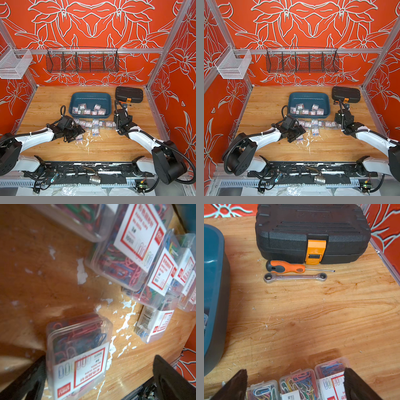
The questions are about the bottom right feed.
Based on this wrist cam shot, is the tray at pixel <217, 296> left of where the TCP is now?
Yes.

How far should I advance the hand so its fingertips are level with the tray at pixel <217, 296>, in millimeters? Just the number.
77

